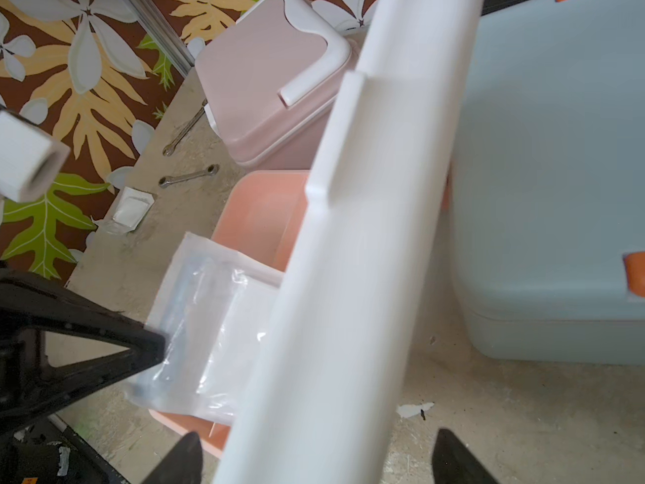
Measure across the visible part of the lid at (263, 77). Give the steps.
Physical size ≈ 14.7 cm
Edge pixels: (215, 120), (327, 23)
Size in the image = sqrt((327 - 215)^2 + (120 - 23)^2) = 148 px
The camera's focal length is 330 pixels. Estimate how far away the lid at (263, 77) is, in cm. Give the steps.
Distance from the camera = focal length * physical size / size in the image = 330 * 14.7 / 148 = 32.8 cm
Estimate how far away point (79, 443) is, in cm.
46.0
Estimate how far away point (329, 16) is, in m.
0.62
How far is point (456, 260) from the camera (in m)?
0.19
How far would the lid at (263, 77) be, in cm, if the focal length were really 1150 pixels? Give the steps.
Distance from the camera = focal length * physical size / size in the image = 1150 * 14.7 / 148 = 114.2 cm
